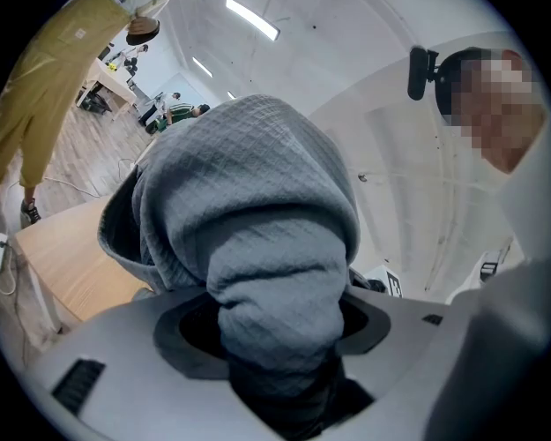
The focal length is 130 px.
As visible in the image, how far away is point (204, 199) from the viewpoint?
0.061 metres

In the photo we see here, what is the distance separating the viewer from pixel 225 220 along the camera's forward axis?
6.5 centimetres

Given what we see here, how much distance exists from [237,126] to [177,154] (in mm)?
35

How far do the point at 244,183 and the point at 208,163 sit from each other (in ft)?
0.073

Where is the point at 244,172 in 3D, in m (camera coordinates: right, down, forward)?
(-0.015, -0.024, 0.062)

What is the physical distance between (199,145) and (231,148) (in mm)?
17

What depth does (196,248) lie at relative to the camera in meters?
0.070

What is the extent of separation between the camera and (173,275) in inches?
3.01

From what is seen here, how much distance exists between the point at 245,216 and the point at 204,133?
48mm

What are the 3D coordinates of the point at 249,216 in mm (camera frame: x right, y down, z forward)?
(-13, -2, 64)

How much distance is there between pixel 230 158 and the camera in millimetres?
60

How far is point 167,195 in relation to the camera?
67 millimetres

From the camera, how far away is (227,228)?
0.065 metres

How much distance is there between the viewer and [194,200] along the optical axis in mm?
62

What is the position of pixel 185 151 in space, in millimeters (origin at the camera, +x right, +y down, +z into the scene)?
(-47, -36, 57)

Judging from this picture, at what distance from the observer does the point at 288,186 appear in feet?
0.199
